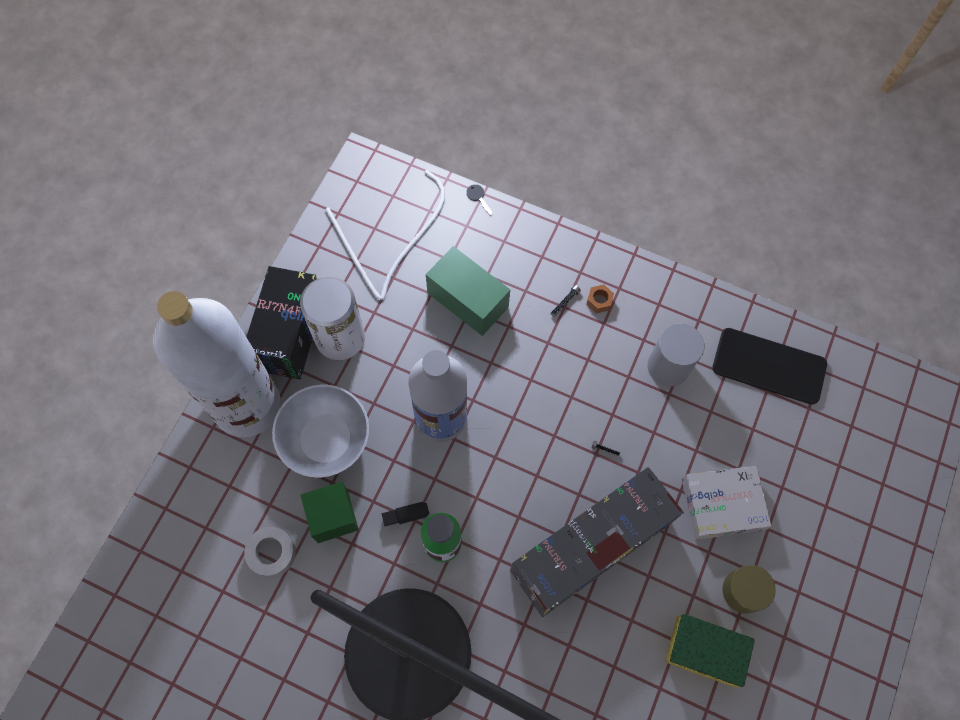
1. So how far away from us is point (298, 392) in this picture? Measure in cm. Just the number.
112.4
2. As seen in the photo, which lies farther from the camera: the key at pixel (477, 196) or the bottle at pixel (439, 396)?
key
3. Is point (930, 5) more remote from the camera than the plug at pixel (406, 514)?
Yes
4. camera to point (361, 652) distance pls
Measure in cm. Just the number.
103.7
